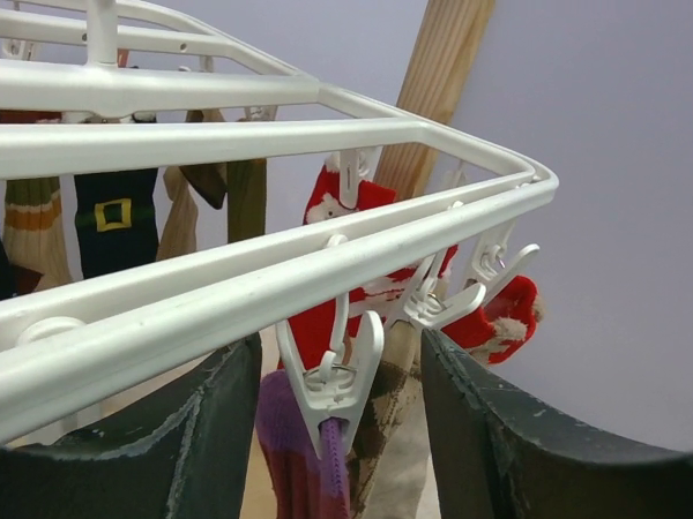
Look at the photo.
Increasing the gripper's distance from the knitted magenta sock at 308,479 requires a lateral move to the right.
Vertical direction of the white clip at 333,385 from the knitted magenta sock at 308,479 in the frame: up
